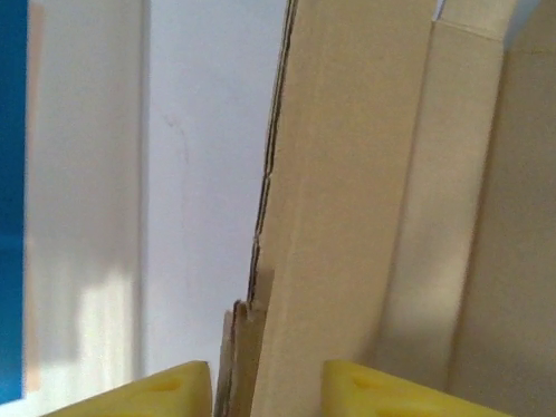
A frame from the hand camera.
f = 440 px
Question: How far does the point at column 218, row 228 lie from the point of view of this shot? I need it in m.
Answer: 0.454 m.

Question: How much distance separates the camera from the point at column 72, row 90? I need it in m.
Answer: 0.482 m.

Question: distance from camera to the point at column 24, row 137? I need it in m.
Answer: 0.439 m.

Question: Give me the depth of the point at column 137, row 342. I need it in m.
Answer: 0.529 m.

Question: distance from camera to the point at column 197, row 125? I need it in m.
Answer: 0.478 m.

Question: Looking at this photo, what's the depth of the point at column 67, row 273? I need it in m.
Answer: 0.472 m.

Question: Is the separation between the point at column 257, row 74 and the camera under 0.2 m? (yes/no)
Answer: No.

